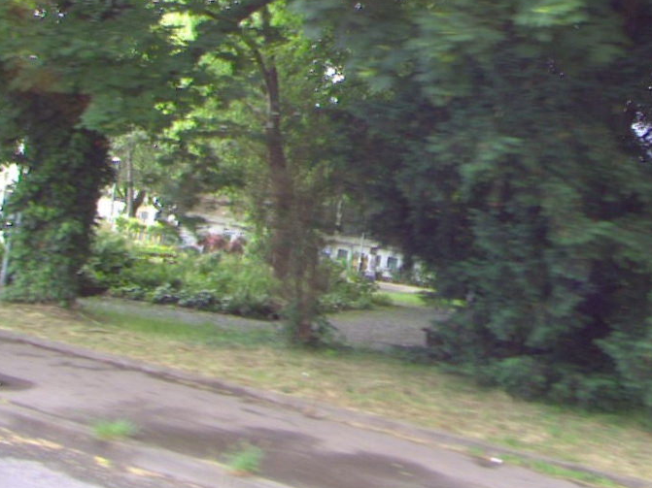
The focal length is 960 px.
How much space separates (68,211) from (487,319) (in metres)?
5.56

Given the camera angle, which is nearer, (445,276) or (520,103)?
(520,103)

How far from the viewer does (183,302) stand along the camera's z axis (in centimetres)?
1879

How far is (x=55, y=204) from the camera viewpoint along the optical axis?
40.3 feet

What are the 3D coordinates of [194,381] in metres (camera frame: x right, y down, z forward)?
(-1.13, 1.16, 8.40)

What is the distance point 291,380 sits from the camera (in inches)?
350

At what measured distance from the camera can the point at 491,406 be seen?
8874 millimetres

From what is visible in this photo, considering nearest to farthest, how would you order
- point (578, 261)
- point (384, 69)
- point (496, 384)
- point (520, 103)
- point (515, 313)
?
point (384, 69) < point (578, 261) < point (520, 103) < point (515, 313) < point (496, 384)

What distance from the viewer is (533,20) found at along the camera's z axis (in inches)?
216

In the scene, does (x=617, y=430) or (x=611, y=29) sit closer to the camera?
(x=611, y=29)

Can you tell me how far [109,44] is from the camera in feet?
32.7

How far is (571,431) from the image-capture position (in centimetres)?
814

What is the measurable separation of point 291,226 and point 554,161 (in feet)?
13.6

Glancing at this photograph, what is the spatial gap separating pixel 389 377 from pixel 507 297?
1517 millimetres

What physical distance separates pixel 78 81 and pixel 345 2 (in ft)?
21.7

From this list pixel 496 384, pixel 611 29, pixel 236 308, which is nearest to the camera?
pixel 611 29

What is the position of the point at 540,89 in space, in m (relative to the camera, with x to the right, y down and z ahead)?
(1.84, -1.27, 8.11)

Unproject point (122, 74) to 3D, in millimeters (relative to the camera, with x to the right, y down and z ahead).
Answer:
(-2409, -1947, 11550)

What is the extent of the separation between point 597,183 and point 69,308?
719cm

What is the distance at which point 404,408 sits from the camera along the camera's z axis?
8.21 m

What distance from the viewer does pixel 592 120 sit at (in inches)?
316

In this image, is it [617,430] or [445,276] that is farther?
[445,276]

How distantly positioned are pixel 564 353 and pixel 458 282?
4.77ft
